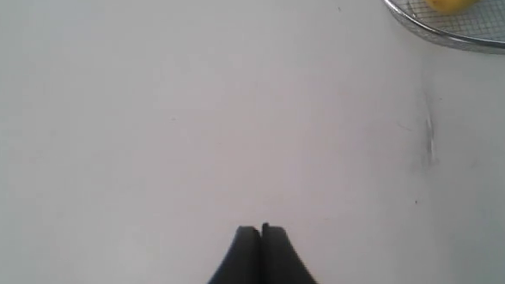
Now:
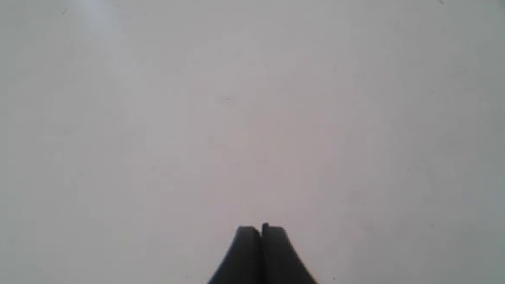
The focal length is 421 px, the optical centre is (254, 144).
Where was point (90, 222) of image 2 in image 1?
[88, 241]
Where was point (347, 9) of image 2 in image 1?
[263, 19]
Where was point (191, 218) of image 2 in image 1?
[163, 231]
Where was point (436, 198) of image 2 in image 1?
[325, 201]
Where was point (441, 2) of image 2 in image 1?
[338, 10]
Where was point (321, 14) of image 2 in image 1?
[242, 24]
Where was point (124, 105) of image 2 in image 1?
[87, 132]
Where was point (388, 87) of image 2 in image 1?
[296, 105]
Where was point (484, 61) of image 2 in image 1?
[366, 77]
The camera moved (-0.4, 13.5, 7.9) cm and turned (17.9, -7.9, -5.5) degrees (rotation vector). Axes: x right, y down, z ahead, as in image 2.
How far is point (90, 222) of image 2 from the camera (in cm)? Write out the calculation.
Same point in image 1: (88, 241)
Lens distortion: small
Corrected for the turn = (88, 241) rotated by (-17.9, 7.9, 5.5) degrees = (121, 371)
Disparity in y = 371 - 222 = 149 px
Pixels from centre = 371 - 144 = 227 px
Depth = (focal length * move down - pixels from centre * move ahead) / disparity = (421 * 13.5 - 227 * 7.9) / 149 = (5683.5 - 1793.3) / 149 = 3890.2 / 149 = 26.1 cm
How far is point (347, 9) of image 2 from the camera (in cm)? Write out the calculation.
Same point in image 1: (263, 19)
Lens distortion: small
Corrected for the turn = (263, 19) rotated by (-17.9, 7.9, 5.5) degrees = (326, 157)
Disparity in y = 157 - 9 = 148 px
Pixels from centre = 157 - 144 = 13 px
Depth = (focal length * move down - pixels from centre * move ahead) / disparity = (421 * 13.5 - 13 * 7.9) / 148 = (5683.5 - 102.7) / 148 = 5580.8 / 148 = 37.7 cm
